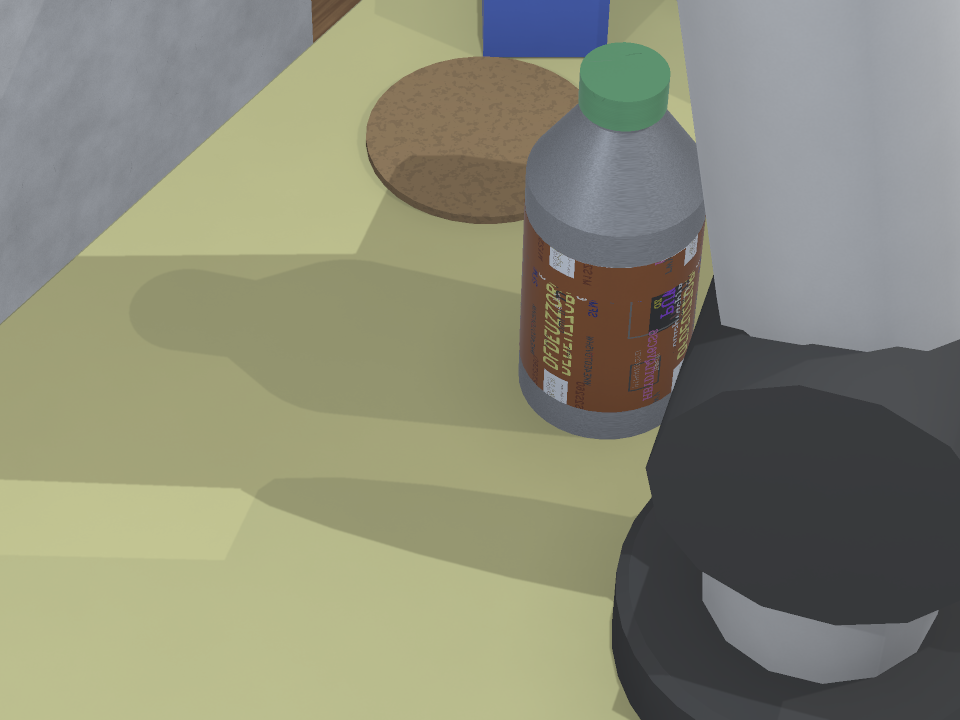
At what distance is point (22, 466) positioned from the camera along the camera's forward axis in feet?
3.052

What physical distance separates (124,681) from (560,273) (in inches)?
7.98

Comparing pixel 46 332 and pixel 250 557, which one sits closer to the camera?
pixel 250 557

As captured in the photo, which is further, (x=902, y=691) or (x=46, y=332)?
(x=46, y=332)

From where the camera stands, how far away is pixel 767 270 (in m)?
0.707

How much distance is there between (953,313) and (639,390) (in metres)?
0.218

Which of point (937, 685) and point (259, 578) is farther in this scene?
point (259, 578)

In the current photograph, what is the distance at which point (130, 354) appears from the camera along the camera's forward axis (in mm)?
968

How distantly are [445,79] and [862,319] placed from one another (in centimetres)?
39.5

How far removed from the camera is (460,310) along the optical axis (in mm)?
986

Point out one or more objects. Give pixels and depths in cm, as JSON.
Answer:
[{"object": "bottle", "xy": [610, 251], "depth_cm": 87.2}]

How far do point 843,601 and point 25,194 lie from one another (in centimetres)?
86.4

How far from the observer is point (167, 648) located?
2.876 feet

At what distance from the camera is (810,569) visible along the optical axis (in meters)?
0.762

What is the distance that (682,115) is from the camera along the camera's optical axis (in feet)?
3.488

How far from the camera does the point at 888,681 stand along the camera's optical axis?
82.9 cm

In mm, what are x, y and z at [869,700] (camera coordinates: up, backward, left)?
(-109, -823, -124)

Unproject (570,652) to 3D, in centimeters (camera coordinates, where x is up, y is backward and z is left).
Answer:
(-9.9, -87.8, -3.1)
